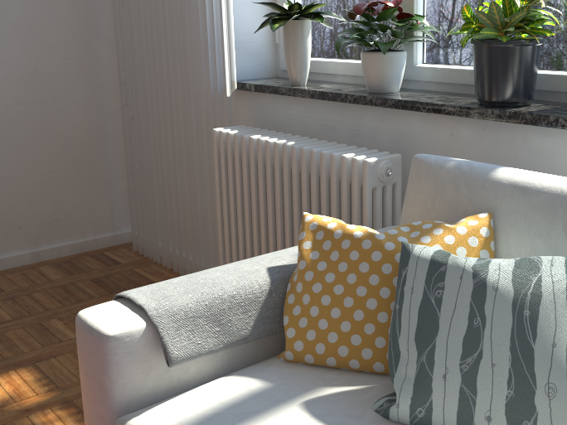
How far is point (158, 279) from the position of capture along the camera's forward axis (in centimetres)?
349

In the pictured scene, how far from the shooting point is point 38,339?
2898mm

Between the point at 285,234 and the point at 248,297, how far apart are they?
2.92ft

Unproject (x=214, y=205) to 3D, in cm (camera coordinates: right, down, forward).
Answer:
(-29, -3, 315)

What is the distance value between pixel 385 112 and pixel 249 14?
0.95m

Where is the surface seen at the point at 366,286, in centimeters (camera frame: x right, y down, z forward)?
(18, 16, 155)

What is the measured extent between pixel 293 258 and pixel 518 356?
671 millimetres

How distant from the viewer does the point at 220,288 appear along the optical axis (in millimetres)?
1619

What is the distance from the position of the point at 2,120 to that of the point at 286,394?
103 inches

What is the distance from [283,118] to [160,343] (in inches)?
55.7

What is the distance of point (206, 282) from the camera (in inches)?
64.9

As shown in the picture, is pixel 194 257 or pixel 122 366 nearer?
pixel 122 366

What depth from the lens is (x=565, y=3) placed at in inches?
79.3

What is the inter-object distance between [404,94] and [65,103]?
80.5 inches

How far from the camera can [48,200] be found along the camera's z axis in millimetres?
3790

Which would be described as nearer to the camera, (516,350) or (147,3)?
(516,350)

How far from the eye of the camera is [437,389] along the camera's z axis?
4.23ft

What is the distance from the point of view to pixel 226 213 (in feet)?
9.20

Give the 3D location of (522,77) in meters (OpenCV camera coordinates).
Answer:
(0.65, -0.37, 1.94)

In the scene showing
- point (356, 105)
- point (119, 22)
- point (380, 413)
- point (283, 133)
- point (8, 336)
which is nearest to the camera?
point (380, 413)

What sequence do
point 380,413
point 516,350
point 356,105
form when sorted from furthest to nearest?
point 356,105 → point 380,413 → point 516,350

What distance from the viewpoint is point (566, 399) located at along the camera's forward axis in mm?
1206
